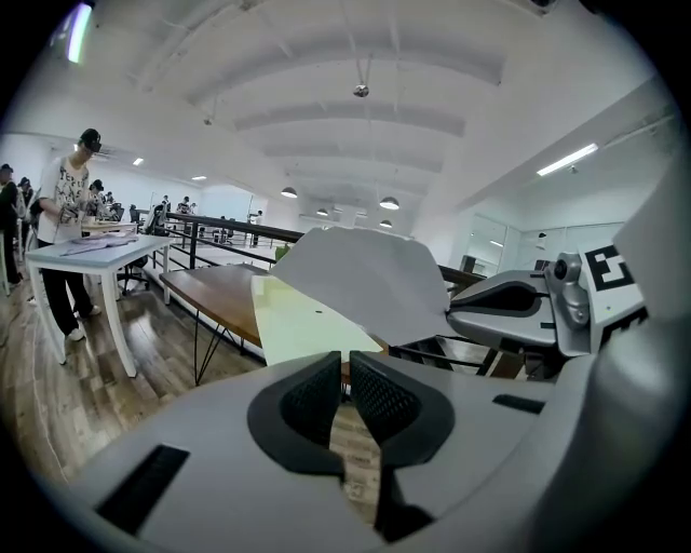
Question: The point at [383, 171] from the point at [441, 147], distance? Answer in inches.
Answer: About 65.5 inches, straight-line.

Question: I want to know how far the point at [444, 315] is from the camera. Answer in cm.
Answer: The depth is 14.9 centimetres.

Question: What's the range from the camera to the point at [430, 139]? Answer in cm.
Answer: About 255.5 centimetres.

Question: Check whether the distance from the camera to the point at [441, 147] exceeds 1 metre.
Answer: yes

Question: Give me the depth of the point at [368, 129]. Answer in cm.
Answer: It's 273.3 centimetres away.

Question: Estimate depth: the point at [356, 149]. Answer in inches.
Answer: Its depth is about 135.8 inches.

